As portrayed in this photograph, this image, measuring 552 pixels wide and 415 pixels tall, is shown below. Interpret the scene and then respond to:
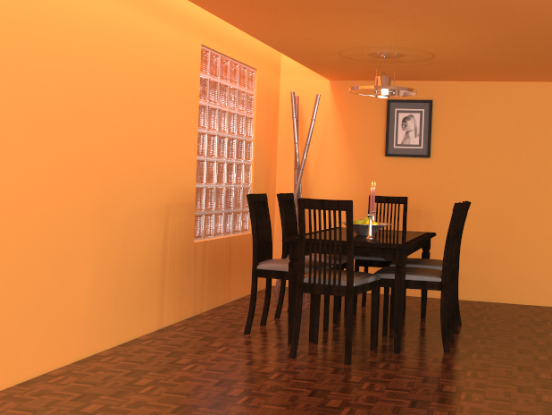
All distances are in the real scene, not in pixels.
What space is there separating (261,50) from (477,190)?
2.00 m

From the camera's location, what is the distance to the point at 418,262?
483 cm

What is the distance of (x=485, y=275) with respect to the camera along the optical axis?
20.0 ft

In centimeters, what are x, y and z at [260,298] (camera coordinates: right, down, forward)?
(-11, 67, 592)

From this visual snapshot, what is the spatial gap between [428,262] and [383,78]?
119 centimetres

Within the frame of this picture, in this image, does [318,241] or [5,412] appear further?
[318,241]

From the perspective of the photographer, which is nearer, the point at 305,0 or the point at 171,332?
the point at 305,0

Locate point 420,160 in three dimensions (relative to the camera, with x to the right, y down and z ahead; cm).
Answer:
(115, -37, 624)

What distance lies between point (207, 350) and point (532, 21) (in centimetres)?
232

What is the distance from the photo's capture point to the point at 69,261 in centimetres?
367

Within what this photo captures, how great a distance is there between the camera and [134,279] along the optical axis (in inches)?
169

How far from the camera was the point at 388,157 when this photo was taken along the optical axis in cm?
632

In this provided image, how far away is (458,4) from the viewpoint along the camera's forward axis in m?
3.54

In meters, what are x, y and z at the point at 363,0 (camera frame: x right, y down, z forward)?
(0.40, -0.94, 3.56)

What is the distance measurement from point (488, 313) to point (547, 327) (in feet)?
1.85

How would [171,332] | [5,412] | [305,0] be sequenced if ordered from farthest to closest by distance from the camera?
[171,332]
[305,0]
[5,412]

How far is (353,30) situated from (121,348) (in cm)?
208

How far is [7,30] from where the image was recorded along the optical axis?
3166mm

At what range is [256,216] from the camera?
4.61 metres

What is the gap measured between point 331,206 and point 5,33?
5.39 ft

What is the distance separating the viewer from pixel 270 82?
6.33 meters

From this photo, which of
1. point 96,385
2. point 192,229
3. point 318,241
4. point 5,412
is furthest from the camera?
point 192,229

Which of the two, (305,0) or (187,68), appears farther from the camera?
(187,68)
